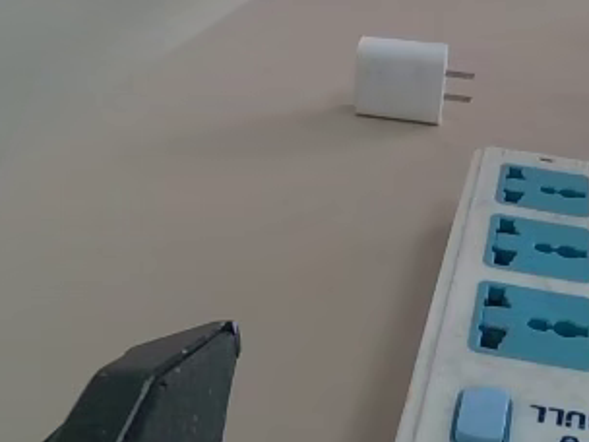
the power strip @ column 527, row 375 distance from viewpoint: 7.0 in
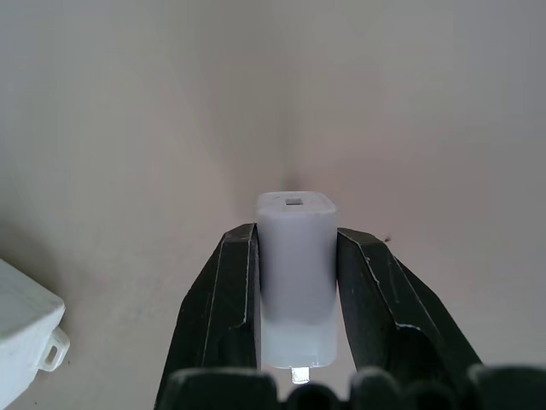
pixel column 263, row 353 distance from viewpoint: 3.8 in
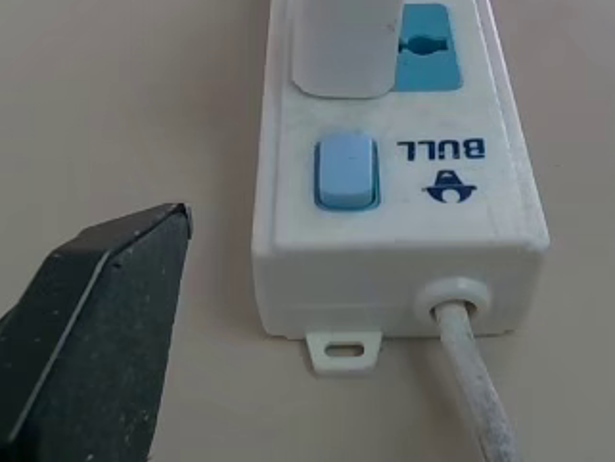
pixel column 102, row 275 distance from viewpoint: 3.0 in
